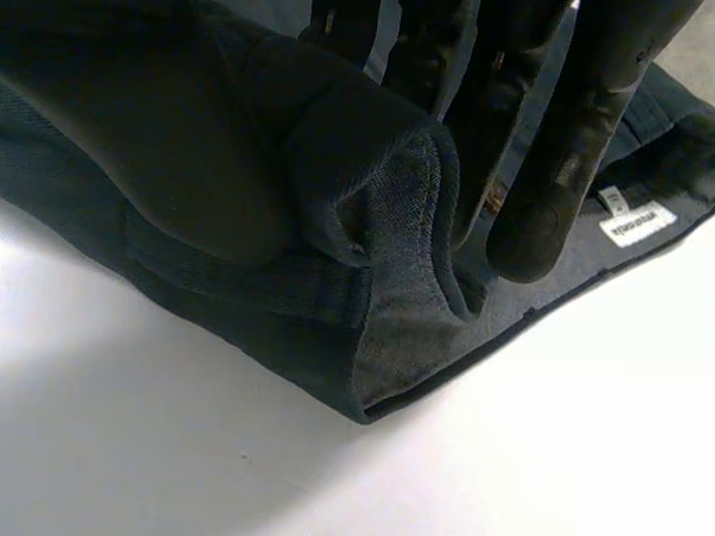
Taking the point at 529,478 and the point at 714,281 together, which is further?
the point at 714,281

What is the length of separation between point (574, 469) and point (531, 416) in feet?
0.070

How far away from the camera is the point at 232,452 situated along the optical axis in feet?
0.452

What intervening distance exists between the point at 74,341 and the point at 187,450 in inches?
1.55

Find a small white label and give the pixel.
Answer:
(636, 222)

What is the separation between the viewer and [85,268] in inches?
5.83

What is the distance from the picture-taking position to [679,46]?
0.661 m

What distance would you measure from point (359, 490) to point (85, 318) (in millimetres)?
84

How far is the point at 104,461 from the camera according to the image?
125 mm

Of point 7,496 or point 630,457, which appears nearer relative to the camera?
point 7,496

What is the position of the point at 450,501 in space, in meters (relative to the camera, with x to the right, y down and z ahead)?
(0.026, 0.066, 0.156)

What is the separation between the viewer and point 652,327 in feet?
0.819

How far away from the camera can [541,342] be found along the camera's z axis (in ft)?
0.693

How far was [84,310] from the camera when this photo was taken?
5.58 inches

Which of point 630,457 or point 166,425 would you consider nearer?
point 166,425

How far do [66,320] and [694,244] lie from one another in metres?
0.349

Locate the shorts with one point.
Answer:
(387,313)

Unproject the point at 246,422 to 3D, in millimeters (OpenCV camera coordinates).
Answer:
(-29, 40, 143)

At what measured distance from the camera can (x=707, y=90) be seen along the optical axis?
25.52 inches
